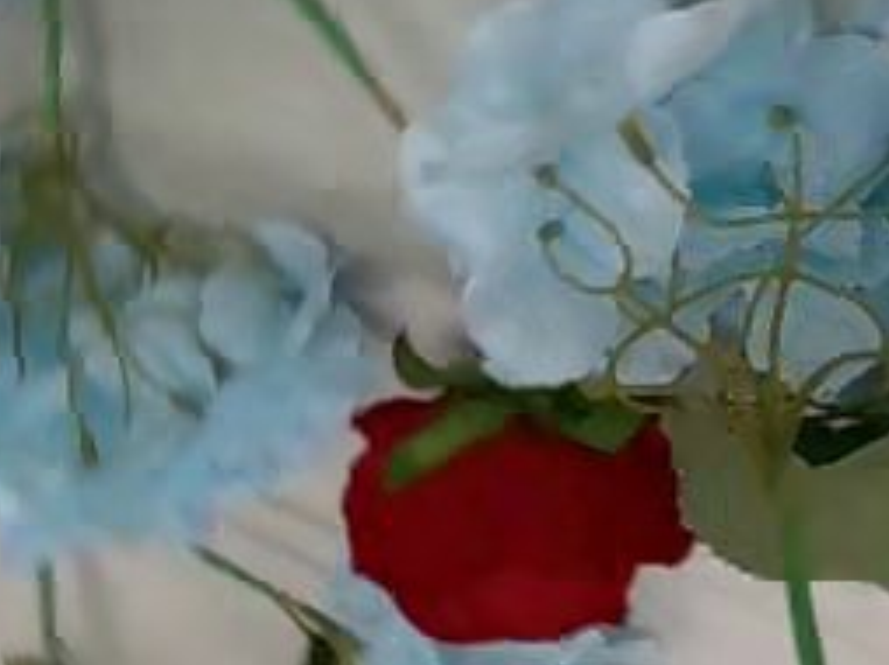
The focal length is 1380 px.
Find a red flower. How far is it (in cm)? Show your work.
Pixel: (523, 526)
Opposite edges: (348, 519), (680, 519)
Span in the image = 680 - 348 = 332 px
Actual span ~ 7.9 cm
Distance from the camera = focal length * actual span / span in the image = 1380 * 7.9 / 332 = 32.8 cm
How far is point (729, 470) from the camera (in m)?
0.304
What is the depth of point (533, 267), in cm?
27.3
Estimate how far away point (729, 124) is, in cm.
26.3
